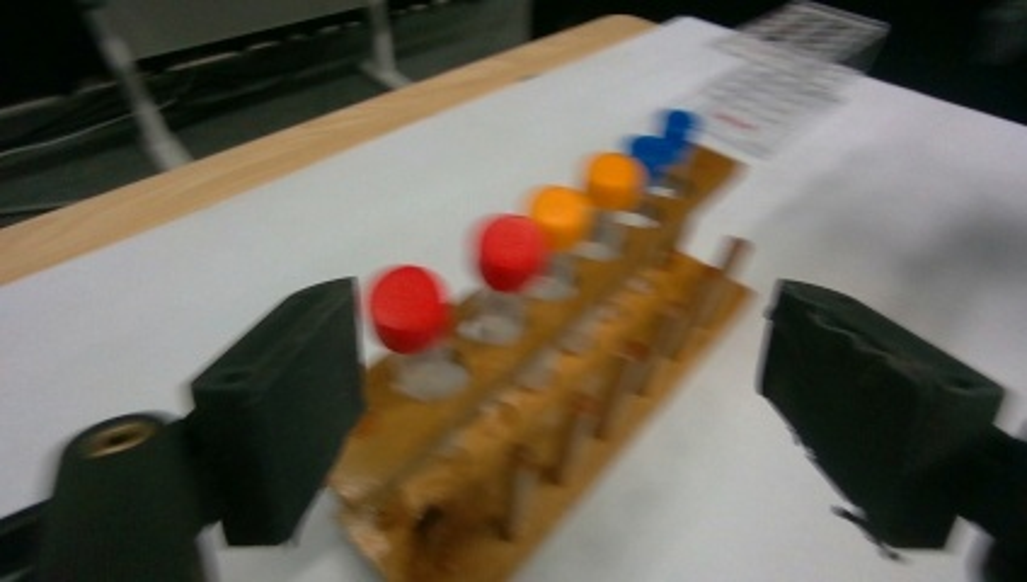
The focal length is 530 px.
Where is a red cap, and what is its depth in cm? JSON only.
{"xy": [408, 292], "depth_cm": 15.1}
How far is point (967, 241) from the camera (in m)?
0.364
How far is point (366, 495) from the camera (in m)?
0.144
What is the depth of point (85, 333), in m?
0.282
